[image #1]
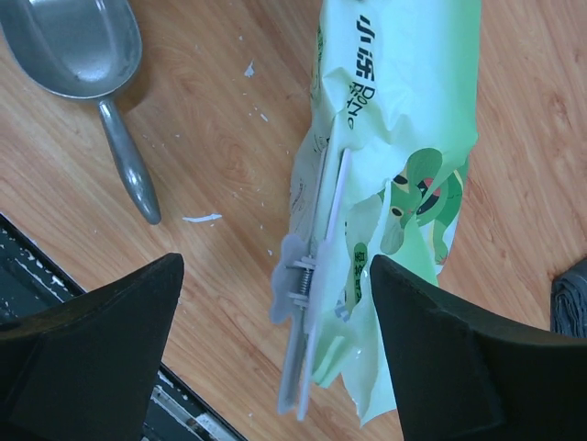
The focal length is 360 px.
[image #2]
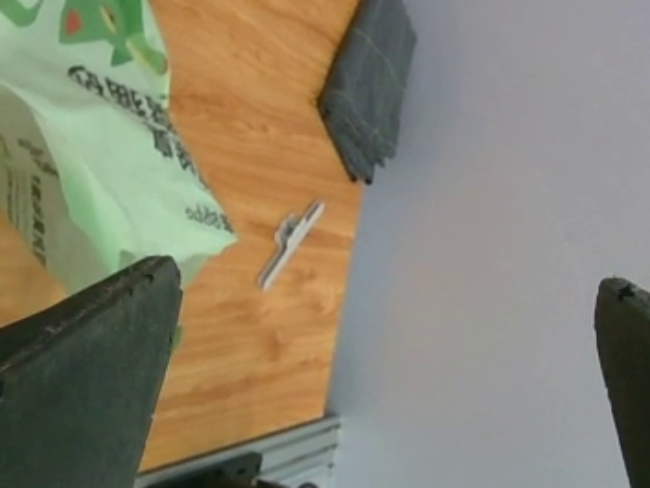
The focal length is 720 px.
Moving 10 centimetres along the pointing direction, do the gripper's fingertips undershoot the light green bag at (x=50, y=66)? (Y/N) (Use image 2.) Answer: Y
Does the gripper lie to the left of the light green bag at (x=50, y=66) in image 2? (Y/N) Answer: N
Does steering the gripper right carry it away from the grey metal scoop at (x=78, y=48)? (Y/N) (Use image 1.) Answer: Y
